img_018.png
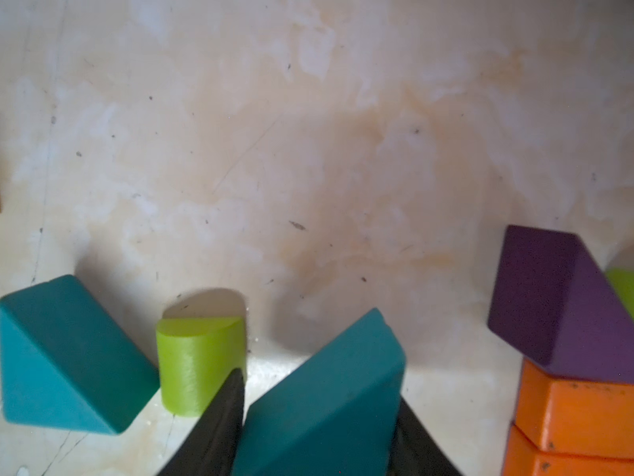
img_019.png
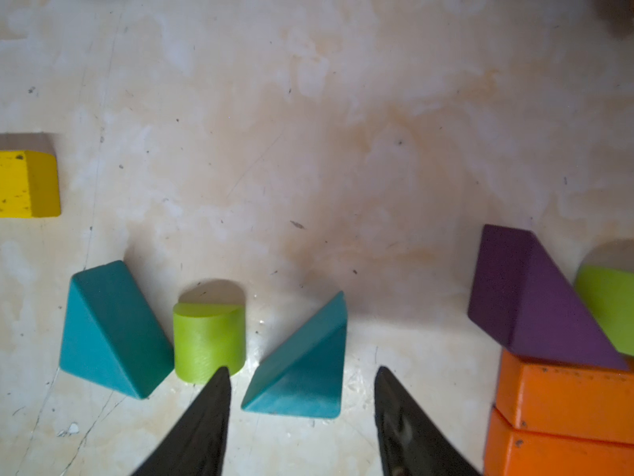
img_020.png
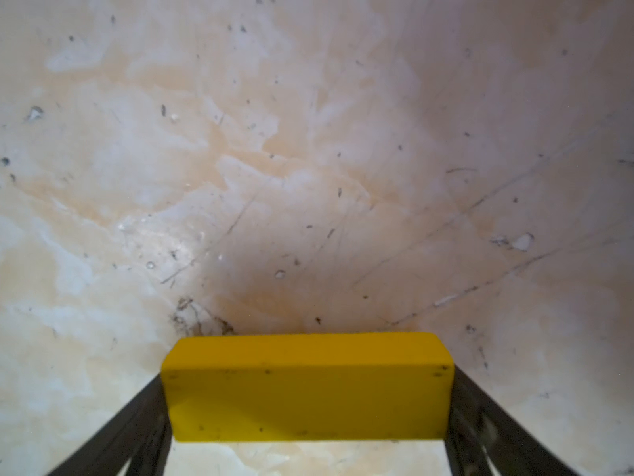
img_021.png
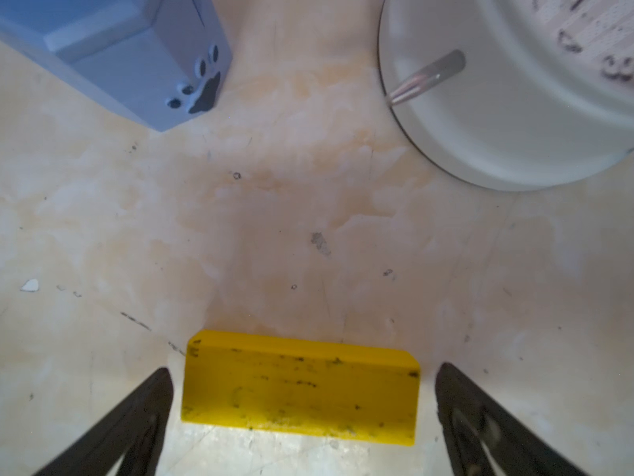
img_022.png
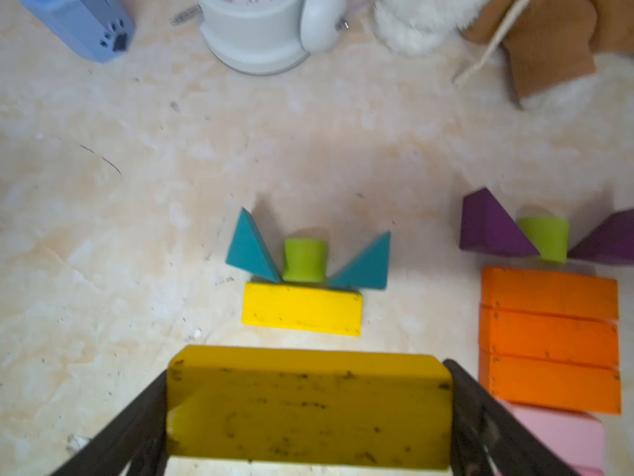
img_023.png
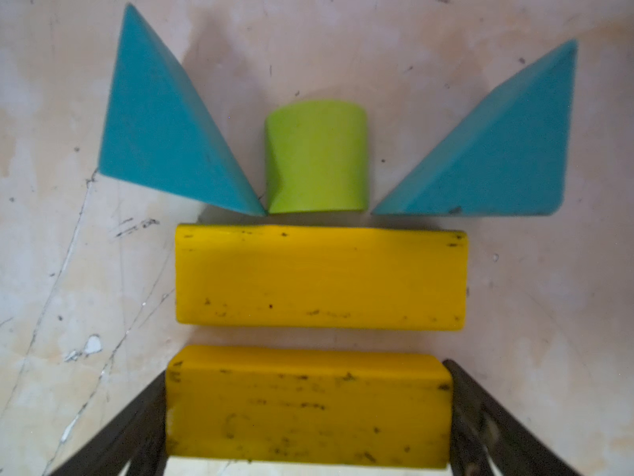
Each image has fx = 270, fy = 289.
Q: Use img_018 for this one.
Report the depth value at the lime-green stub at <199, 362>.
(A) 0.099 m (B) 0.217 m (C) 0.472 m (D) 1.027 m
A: (A) 0.099 m
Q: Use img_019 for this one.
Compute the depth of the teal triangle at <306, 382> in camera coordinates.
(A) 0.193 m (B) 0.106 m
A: (B) 0.106 m
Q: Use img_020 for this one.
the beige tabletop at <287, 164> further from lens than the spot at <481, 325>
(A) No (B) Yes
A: (A) No
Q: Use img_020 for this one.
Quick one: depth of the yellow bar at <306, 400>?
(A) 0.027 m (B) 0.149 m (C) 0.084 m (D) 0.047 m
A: (C) 0.084 m
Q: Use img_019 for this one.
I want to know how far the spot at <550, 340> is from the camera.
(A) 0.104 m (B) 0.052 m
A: (A) 0.104 m
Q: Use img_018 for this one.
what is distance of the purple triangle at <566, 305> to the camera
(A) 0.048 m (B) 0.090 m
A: (B) 0.090 m
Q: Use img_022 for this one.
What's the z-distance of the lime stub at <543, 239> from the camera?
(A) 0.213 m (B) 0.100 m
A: (A) 0.213 m
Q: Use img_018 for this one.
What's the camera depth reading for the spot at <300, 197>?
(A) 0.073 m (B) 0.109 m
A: (B) 0.109 m
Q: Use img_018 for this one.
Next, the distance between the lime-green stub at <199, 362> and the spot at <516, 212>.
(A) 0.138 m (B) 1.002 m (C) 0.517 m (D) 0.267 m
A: (A) 0.138 m
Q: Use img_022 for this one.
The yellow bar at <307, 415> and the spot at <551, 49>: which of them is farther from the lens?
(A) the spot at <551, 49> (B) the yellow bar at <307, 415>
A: (A) the spot at <551, 49>
